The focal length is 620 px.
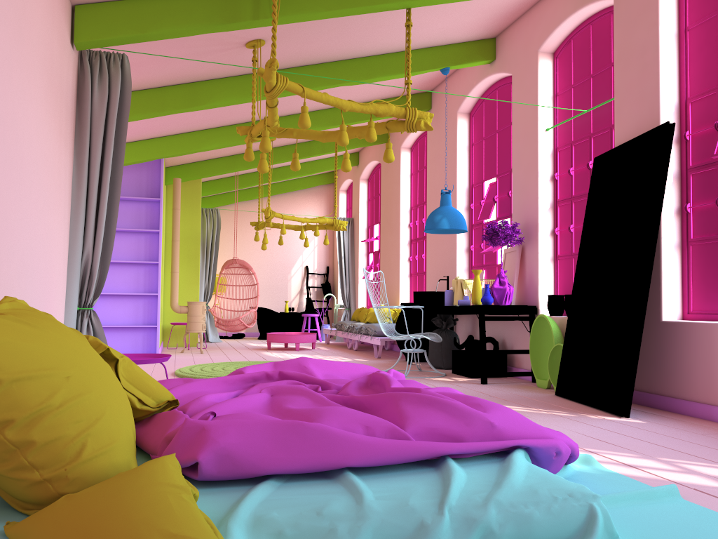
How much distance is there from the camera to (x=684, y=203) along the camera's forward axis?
16.4ft

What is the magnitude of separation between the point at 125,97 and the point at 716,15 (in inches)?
182

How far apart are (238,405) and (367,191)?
11.3 m

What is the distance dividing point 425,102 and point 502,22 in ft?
8.29

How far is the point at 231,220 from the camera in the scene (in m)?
14.9

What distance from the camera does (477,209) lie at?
8531 mm

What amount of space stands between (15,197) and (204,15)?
2345 millimetres

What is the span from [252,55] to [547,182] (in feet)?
11.1

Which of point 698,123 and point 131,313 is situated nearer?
point 698,123

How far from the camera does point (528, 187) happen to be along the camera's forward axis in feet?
22.6

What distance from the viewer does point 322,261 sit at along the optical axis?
15469 mm

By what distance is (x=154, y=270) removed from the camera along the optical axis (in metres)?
9.39

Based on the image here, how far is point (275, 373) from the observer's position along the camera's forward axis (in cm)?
313

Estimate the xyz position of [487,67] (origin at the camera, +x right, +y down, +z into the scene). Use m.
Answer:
(1.63, -2.65, 7.89)

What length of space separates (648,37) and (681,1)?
0.36m

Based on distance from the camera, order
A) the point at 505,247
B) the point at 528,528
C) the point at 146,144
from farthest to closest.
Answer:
1. the point at 505,247
2. the point at 146,144
3. the point at 528,528

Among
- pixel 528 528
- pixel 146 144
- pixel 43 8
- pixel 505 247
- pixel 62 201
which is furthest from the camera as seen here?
pixel 505 247

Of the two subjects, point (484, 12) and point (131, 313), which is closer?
point (484, 12)

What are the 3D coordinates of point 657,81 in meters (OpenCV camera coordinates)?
(2.43, -1.58, 5.06)

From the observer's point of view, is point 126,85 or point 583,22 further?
point 583,22

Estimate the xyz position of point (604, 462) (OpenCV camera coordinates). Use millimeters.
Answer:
(1281, 966, 3242)

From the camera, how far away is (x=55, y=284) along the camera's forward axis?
163 inches

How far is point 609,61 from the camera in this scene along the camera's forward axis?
596 centimetres
